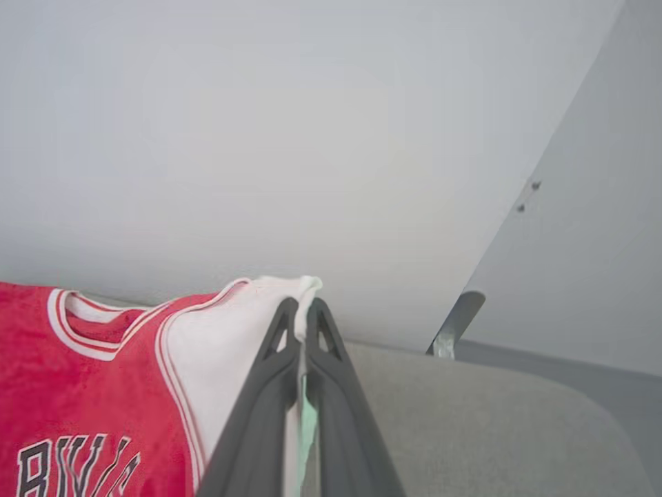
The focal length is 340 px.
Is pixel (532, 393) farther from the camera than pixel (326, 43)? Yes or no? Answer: yes
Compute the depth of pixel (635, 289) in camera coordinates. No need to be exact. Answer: Pixel (635, 289) sits 55 centimeters from the camera.
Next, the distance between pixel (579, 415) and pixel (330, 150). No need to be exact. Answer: Pixel (579, 415) and pixel (330, 150) sit about 41 centimeters from each other.
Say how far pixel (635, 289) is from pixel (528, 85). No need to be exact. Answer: The straight-line distance between pixel (635, 289) and pixel (528, 85) is 42 centimeters.
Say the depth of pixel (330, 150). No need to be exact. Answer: In camera coordinates, pixel (330, 150) has a depth of 39 centimeters.
